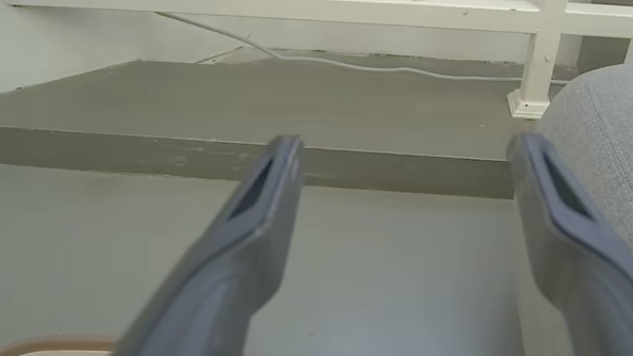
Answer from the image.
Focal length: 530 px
**Question:** Taking depth into account, what's the distance between point x=494, y=195 and point x=270, y=239?
**Answer:** approximately 73.0 centimeters

**Question:** Taking depth into account, what's the distance between point x=34, y=304 and point x=359, y=161?
**Answer:** approximately 43.9 centimeters

**Question:** Taking depth into account, what's the distance between point x=327, y=272 and point x=484, y=225?
**Answer:** approximately 23.1 centimeters

**Question:** Is distance camera to point x=34, y=304 smaller than 170 centimeters?
**Answer:** yes

**Question:** Could you check if point x=359, y=161 is closer to the camera than 100 centimeters?
**Answer:** yes

**Question:** Depth of point x=494, y=195 from the viewer?
**Answer:** approximately 76.5 centimeters

**Question:** Point x=270, y=239 vs point x=484, y=225, which is nearer the lens?
**Answer:** point x=270, y=239

**Question:** Tell me if point x=499, y=87 is farther away than point x=327, y=272.
**Answer:** yes

